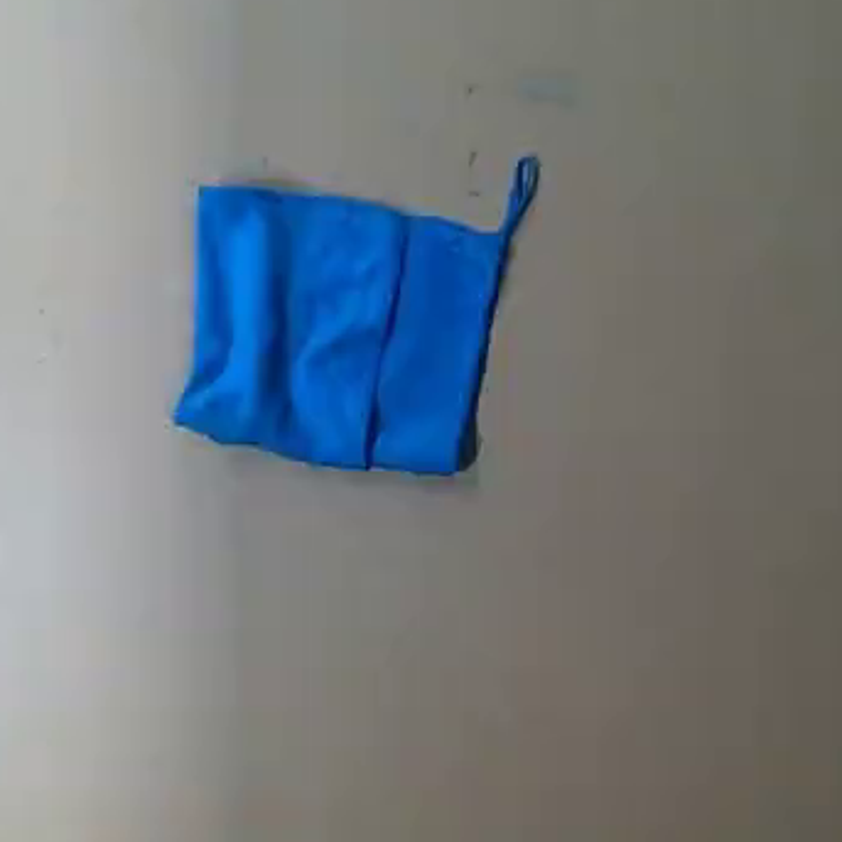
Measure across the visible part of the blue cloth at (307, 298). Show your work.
Actual size ≈ 17.0 cm
Opposite edges: (197, 286), (492, 319)
Apparent size = √((492 − 197)² + (319 − 286)²) = 297 px
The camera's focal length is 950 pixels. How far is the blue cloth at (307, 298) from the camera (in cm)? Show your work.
Distance from the camera = focal length × actual size / apparent size = 950 × 17.0 / 297 = 54.4 cm
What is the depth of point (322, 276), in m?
0.54
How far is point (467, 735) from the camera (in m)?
0.60
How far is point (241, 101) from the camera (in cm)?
53.4
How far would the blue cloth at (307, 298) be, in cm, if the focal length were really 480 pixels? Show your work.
Distance from the camera = focal length × actual size / apparent size = 480 × 17.0 / 297 = 27.5 cm
